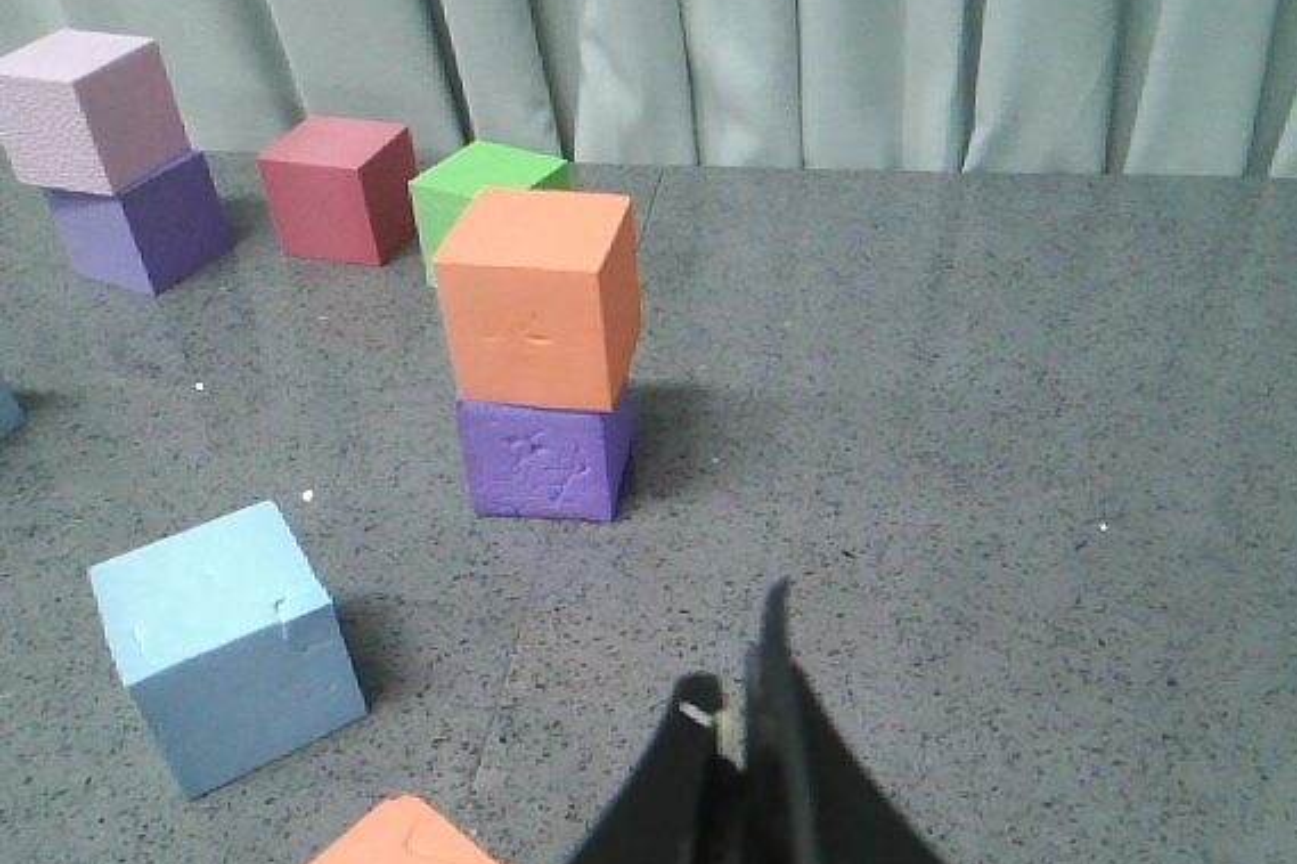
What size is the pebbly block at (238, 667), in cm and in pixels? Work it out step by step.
Actual size ≈ 8.1 cm
Endpoints: (178, 535), (278, 755)
Size in pixels = sqrt((278 - 178)^2 + (755 - 535)^2) = 242 px
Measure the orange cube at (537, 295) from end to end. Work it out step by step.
Actual size ≈ 8.3 cm
Endpoints: (537, 190), (537, 404)
Size in pixels = 404 - 190 = 214 px
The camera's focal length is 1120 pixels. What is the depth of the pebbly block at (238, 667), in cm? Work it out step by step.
Depth = focal length * actual size / size in pixels = 1120 * 8.1 / 242 = 37.5 cm
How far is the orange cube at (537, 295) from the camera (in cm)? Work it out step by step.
Depth = focal length * actual size / size in pixels = 1120 * 8.3 / 214 = 43.4 cm
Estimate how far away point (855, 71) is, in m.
0.70
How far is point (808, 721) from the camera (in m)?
0.10
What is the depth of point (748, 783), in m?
0.10
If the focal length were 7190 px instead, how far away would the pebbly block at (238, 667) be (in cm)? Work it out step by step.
Depth = focal length * actual size / size in pixels = 7190 * 8.1 / 242 = 240.7 cm
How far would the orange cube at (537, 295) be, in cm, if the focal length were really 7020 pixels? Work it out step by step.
Depth = focal length * actual size / size in pixels = 7020 * 8.3 / 214 = 272.3 cm
